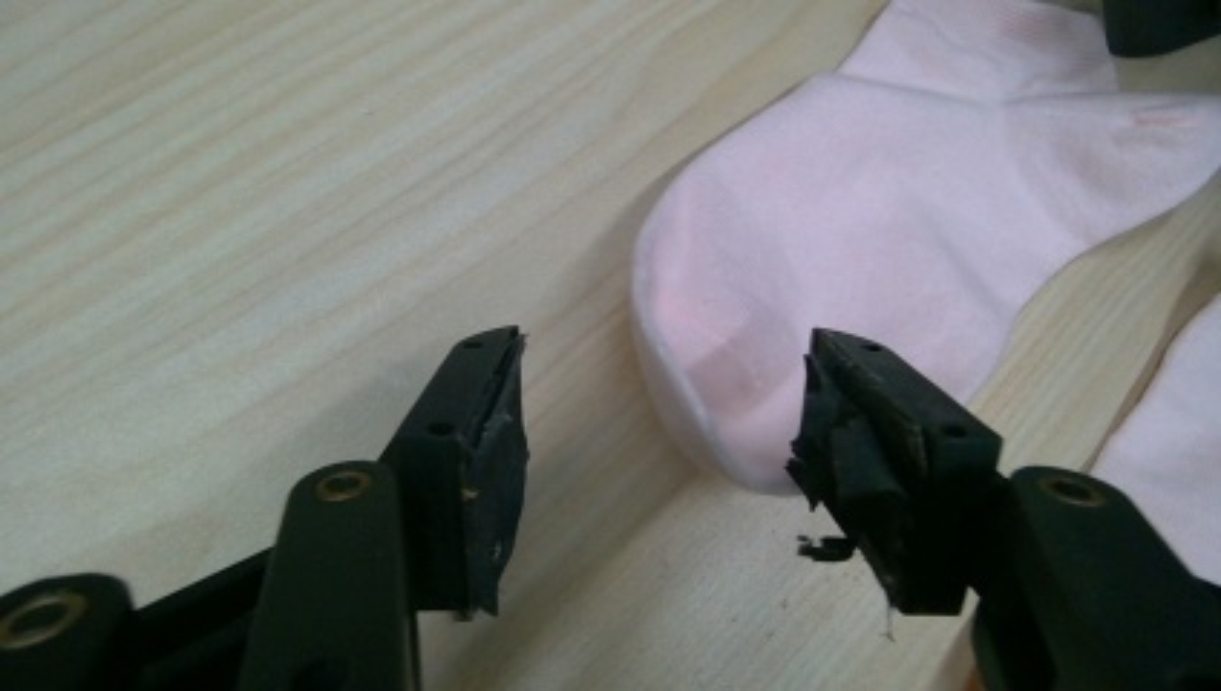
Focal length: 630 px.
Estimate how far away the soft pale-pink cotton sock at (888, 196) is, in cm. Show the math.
True size ≈ 8.1 cm
Edge pixels: (801, 87), (1004, 341)
Size in the image = √((1004 − 801)² + (341 − 87)²) = 325 px
Distance = focal length × true size / size in the image = 630 × 8.1 / 325 = 15.7 cm
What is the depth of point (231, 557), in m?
0.112
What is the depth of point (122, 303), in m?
0.120
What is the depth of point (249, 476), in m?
0.116
